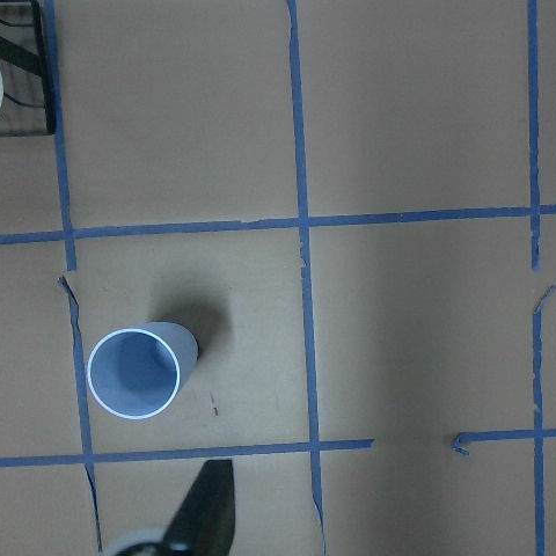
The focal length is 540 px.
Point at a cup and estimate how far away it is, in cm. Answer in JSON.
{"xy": [138, 367], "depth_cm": 53.9}
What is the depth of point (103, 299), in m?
0.558
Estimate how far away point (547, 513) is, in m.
0.587
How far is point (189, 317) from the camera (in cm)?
56.2
